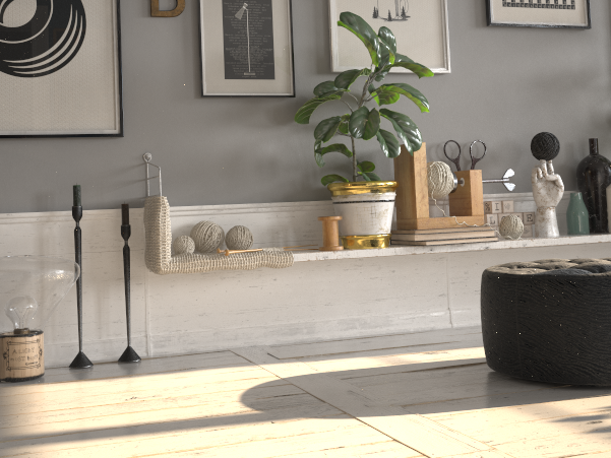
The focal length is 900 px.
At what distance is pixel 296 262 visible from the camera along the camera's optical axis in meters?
3.90

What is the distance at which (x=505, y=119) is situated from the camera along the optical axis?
4.24m

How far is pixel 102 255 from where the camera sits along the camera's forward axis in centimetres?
363

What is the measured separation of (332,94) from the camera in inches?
147

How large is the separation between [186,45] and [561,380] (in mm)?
2026

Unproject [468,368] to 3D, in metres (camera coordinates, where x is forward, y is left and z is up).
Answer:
(3.14, -0.56, -0.48)

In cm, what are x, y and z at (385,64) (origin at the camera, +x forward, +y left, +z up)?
(367, -33, 68)

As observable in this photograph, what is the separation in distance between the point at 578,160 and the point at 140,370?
2349 mm

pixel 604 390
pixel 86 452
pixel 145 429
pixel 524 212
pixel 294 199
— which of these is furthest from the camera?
pixel 524 212

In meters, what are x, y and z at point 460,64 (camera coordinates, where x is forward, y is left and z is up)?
(4.16, -0.72, 0.77)

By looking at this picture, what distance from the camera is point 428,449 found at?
2.13m

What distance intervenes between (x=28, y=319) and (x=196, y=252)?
793 millimetres

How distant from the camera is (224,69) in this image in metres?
3.76

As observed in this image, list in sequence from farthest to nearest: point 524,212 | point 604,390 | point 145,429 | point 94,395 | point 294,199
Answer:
1. point 524,212
2. point 294,199
3. point 94,395
4. point 604,390
5. point 145,429

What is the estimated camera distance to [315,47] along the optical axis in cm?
392

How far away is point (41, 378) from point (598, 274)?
1.95m

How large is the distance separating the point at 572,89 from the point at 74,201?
245 cm

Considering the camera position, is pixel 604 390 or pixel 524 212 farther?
pixel 524 212

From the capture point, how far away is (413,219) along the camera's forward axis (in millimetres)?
3830

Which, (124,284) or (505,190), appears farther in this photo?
(505,190)

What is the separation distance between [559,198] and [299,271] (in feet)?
4.06

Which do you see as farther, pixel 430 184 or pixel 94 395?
pixel 430 184

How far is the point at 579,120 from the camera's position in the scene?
438 cm
